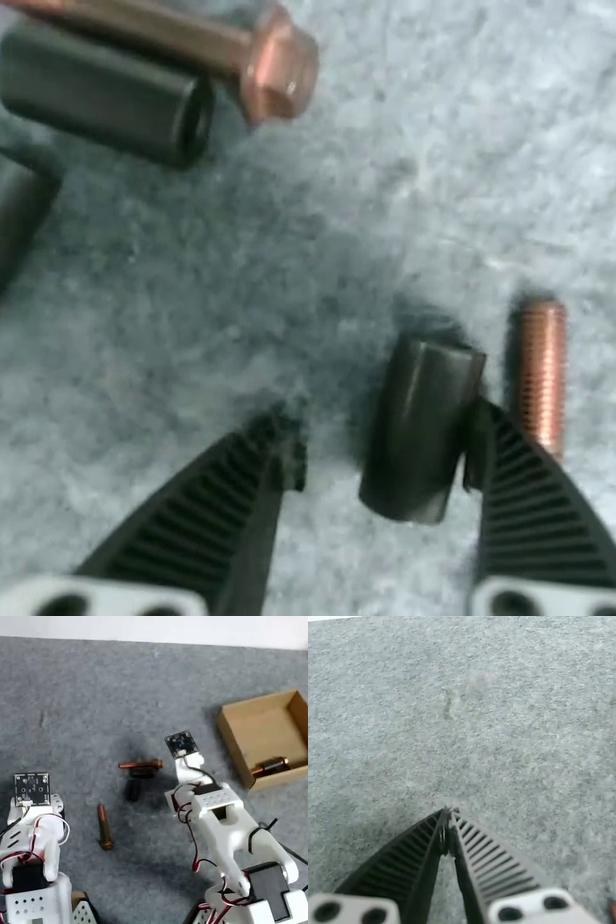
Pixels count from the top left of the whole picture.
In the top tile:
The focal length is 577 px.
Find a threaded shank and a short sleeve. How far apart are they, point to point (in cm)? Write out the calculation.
Threaded shank: at (542, 373), depth ≈ 11.4 cm
Short sleeve: at (422, 430), depth ≈ 10.4 cm
Gap across the image ≈ 2.6 cm
Depth gap = 11.4 - 10.4 = 1.0 cm
Straight-line distance = √(gap across the image² + depth gap²) = √(2.6² + 1.0²) = 2.8 cm
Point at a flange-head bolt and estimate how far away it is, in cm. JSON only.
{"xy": [275, 64], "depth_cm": 10.0}
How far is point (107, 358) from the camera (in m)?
0.118
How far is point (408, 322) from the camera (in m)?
0.118
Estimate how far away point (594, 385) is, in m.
0.119
